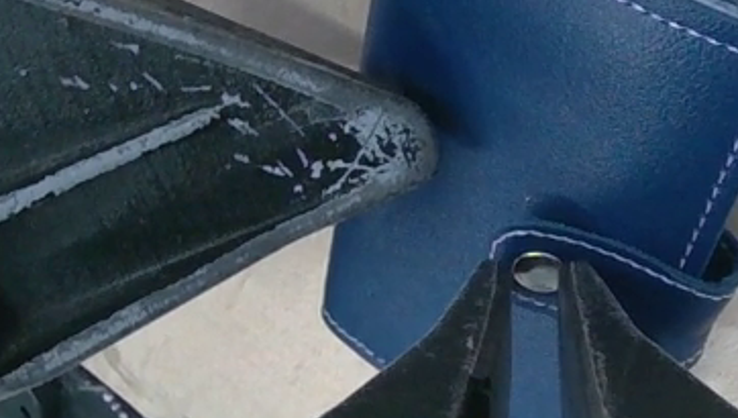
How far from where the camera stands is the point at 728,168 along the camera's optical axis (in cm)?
12.3

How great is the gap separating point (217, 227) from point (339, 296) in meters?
0.052

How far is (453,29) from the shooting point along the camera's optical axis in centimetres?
14.7

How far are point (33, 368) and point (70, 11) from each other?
49 mm

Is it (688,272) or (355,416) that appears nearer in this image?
(355,416)

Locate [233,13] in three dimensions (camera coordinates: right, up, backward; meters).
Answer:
(-0.029, 0.044, -0.208)

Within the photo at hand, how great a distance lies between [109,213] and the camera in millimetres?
139

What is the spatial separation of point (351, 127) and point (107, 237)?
3.9 cm

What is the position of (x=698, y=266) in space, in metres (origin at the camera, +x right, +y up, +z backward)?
(0.052, -0.009, -0.134)

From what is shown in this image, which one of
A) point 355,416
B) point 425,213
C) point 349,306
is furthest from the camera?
point 349,306

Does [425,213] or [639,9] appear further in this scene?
[425,213]

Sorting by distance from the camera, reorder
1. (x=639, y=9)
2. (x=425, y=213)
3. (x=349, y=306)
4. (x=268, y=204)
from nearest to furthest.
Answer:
(x=639, y=9) < (x=268, y=204) < (x=425, y=213) < (x=349, y=306)

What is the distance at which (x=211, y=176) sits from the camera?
14.1cm

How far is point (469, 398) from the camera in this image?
89mm

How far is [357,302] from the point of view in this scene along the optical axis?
7.39 inches

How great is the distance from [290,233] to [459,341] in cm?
4.7

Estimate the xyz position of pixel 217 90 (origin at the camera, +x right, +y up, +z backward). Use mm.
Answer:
(-22, 17, -136)

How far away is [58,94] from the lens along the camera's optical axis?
13.3 cm

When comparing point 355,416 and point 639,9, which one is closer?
point 355,416

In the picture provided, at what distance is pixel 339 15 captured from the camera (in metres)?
0.187

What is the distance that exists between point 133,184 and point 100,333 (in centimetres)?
2.2

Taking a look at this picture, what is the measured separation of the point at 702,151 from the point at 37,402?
0.287 metres

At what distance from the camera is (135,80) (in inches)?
5.28
